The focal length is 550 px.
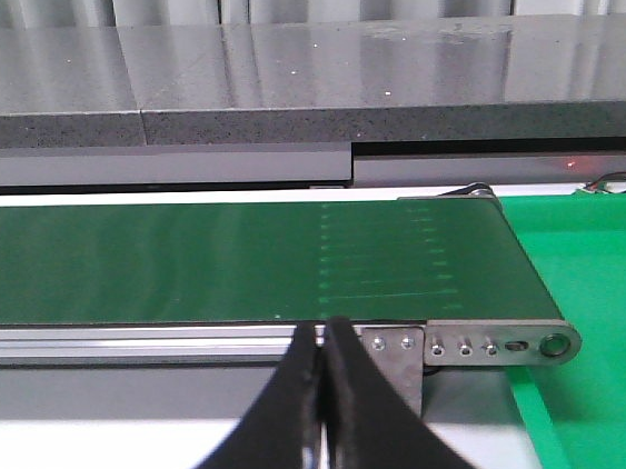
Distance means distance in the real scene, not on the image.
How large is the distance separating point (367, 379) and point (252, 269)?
26.3cm

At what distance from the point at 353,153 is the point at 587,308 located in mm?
292

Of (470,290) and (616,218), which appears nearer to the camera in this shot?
(470,290)

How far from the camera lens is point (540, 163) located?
599mm

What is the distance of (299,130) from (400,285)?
29.2 centimetres

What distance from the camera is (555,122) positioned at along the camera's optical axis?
0.556m

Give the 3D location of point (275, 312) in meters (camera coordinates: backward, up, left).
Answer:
(-0.307, -0.044, 0.021)

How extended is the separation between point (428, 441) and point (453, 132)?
0.529 meters

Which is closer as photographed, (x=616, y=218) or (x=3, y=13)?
(x=616, y=218)

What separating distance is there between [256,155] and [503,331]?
14.80 inches

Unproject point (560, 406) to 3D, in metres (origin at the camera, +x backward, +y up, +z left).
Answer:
(-0.327, -0.101, -0.146)

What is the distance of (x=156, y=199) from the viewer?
2.000ft

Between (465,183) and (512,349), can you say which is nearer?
(512,349)

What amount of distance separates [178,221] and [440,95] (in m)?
0.331

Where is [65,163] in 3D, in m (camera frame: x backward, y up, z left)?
(-0.613, 0.079, 0.276)

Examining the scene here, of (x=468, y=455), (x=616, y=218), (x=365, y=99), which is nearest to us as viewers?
(x=468, y=455)

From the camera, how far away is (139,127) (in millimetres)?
578

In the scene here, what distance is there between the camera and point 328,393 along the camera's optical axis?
0.090 m

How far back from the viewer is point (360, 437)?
0.239 ft

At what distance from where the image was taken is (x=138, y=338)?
0.304 m

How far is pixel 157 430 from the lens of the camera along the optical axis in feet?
1.079

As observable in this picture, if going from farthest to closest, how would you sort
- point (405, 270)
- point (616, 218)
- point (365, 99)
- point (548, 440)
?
point (365, 99)
point (616, 218)
point (405, 270)
point (548, 440)

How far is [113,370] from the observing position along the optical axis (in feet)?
1.229
